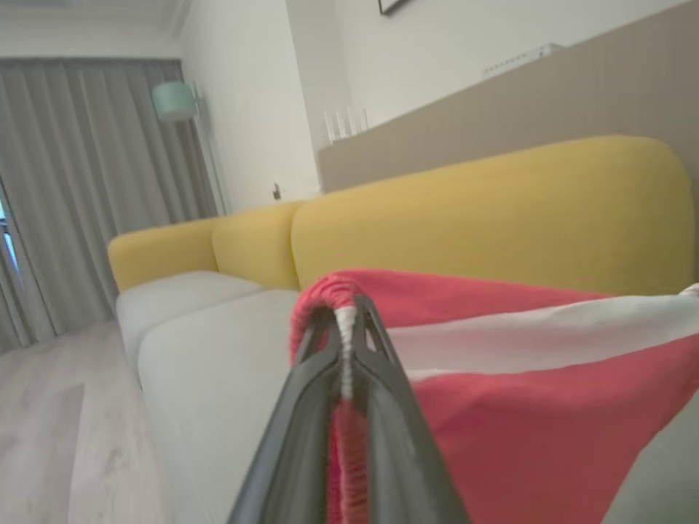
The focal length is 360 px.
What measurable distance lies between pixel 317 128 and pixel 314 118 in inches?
1.68

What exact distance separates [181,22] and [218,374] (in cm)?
315.1

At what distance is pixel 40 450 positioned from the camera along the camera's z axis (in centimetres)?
110.6

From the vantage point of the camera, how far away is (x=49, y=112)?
2.535m

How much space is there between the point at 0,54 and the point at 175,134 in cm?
119.7

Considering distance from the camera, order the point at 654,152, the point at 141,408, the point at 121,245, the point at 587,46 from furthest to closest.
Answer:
the point at 121,245 > the point at 141,408 > the point at 587,46 > the point at 654,152

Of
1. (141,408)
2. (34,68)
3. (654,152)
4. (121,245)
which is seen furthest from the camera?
(34,68)

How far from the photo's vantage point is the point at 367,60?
1651mm

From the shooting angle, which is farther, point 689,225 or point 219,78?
point 219,78

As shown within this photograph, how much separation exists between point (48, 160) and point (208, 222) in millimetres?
1355

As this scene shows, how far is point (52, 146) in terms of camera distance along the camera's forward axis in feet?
8.364

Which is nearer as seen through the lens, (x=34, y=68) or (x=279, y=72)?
(x=279, y=72)

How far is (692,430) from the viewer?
34.2cm

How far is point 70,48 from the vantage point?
253.2cm

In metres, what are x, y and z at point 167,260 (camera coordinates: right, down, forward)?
(-1.152, -0.010, 2.233)

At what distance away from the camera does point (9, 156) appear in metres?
2.408

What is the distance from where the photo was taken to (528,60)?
36.53 inches

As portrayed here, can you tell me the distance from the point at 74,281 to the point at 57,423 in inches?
69.34

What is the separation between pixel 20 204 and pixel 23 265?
17.25 inches

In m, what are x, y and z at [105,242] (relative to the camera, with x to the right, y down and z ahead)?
(-1.913, -0.152, 2.751)

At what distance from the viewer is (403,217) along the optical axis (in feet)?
2.844

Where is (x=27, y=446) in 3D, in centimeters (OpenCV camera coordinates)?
(-111.2, 63.6, 113.6)

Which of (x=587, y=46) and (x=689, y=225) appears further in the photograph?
(x=587, y=46)
